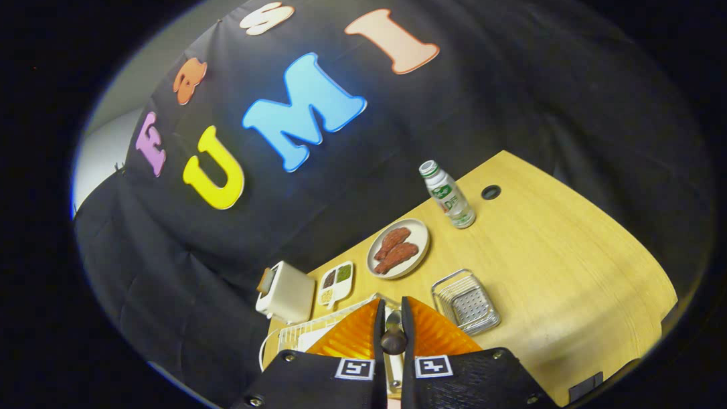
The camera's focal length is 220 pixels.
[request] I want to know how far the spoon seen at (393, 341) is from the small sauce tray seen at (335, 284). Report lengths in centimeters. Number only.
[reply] 63.2
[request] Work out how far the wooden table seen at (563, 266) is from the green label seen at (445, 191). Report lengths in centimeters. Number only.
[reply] 29.9
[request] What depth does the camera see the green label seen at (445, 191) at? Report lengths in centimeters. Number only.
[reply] 44.2
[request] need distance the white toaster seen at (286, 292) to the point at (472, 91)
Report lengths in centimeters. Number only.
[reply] 93.4
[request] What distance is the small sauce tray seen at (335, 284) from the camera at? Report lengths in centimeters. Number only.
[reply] 66.1
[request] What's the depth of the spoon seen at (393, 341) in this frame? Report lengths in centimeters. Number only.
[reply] 8.0
